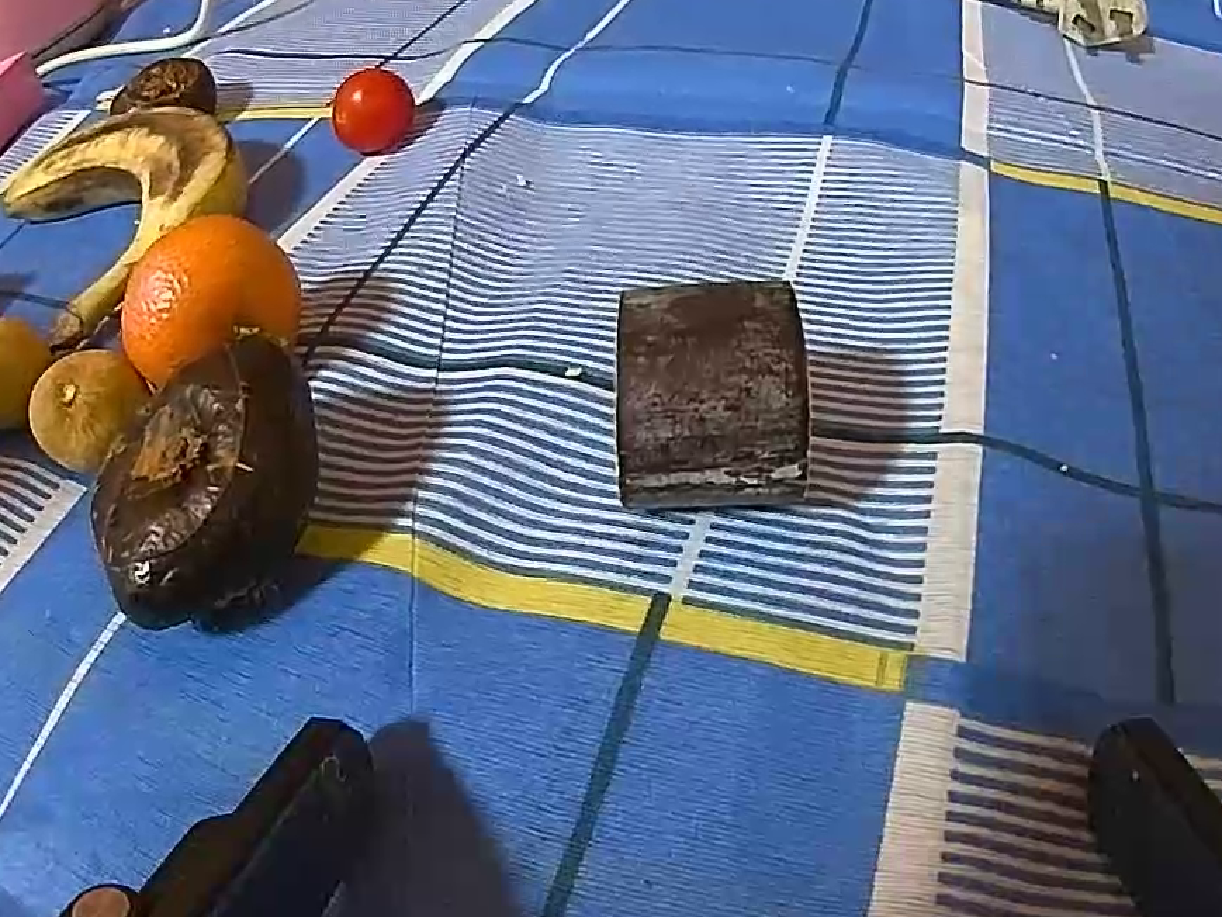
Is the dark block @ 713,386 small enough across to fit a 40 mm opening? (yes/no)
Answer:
Yes
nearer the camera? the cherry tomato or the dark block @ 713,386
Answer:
The dark block
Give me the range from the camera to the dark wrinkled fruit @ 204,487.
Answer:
111 mm
